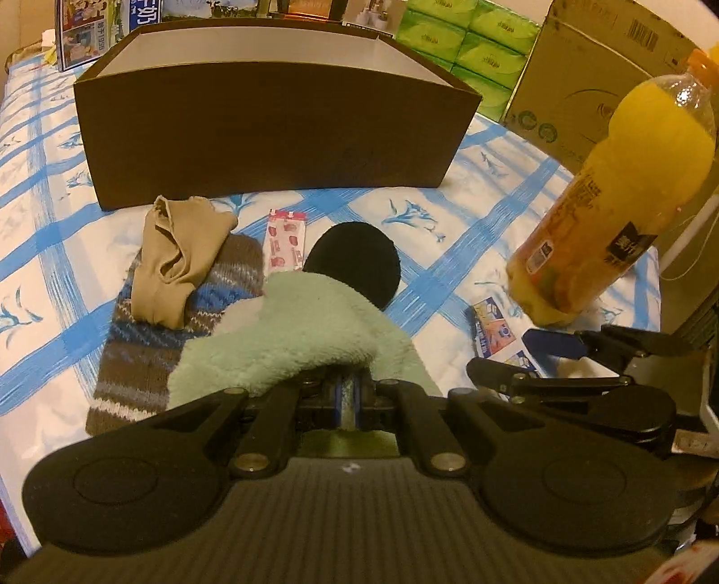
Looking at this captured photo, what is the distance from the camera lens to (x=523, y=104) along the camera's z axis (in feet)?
1.731

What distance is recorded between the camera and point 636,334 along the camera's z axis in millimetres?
175

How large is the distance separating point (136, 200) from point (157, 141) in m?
0.059

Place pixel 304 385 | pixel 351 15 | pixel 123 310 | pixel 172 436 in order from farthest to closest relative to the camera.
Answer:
pixel 351 15
pixel 123 310
pixel 304 385
pixel 172 436

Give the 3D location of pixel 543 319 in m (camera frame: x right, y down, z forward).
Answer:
(0.168, 0.031, 0.257)

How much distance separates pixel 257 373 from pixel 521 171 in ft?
1.635

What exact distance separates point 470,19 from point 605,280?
57.4cm

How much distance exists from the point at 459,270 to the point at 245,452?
0.245 meters

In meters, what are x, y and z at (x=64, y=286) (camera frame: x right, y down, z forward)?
(-0.205, 0.001, 0.174)

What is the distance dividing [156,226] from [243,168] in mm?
95

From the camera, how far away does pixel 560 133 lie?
0.503m

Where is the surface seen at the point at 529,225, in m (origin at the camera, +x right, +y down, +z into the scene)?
(0.211, -0.069, 0.352)

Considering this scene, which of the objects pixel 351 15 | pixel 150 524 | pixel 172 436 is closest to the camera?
pixel 150 524

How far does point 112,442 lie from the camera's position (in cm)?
5.3

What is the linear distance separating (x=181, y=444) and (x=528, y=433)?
76 millimetres

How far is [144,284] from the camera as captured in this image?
0.518 feet

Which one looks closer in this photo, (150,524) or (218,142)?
(150,524)

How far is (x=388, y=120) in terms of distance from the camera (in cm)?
25.6

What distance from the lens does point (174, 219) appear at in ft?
0.610

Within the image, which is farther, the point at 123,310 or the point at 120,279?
the point at 120,279

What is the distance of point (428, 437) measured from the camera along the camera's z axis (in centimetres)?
6.6

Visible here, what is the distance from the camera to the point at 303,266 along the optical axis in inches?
9.27

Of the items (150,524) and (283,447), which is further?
(283,447)
